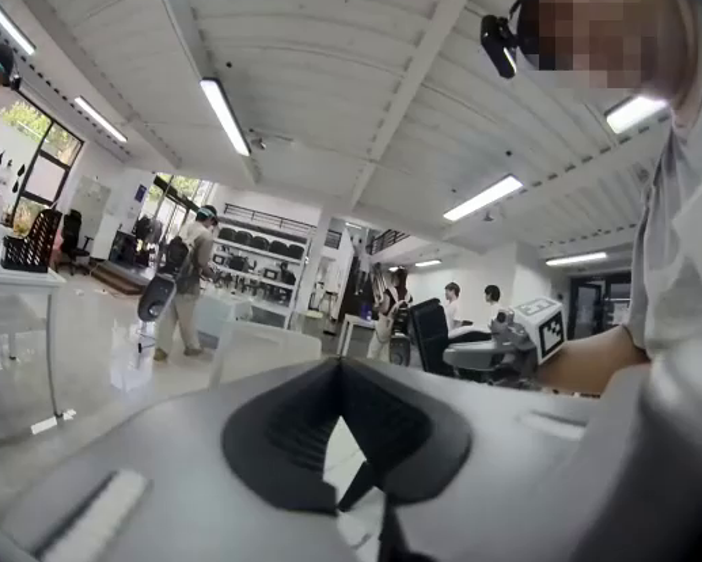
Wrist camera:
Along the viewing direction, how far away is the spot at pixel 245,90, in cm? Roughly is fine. approximately 145 cm
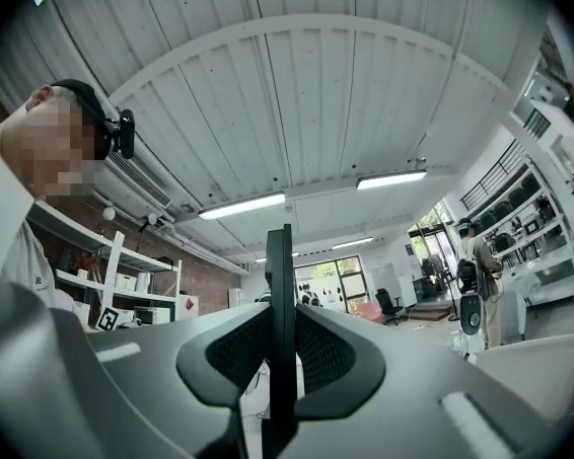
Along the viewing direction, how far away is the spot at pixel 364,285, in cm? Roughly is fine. approximately 438 cm
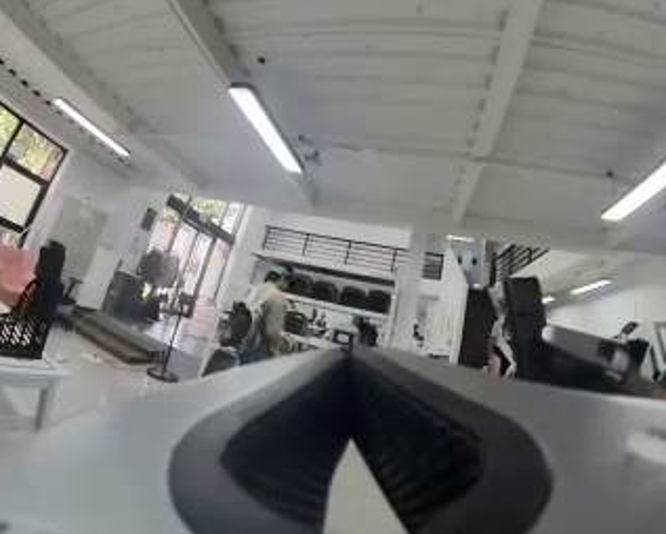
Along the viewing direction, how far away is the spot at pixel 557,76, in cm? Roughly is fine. approximately 147 cm
